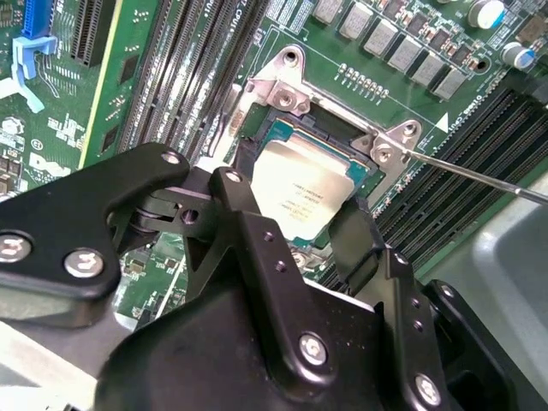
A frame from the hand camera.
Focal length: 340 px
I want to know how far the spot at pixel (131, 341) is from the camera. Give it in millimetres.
61 millimetres

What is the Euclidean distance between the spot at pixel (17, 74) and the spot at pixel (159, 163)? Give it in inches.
2.7 inches

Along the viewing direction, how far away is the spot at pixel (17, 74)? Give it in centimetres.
11.9 centimetres

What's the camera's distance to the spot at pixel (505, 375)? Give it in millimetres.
89 millimetres

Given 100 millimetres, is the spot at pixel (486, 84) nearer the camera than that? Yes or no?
no

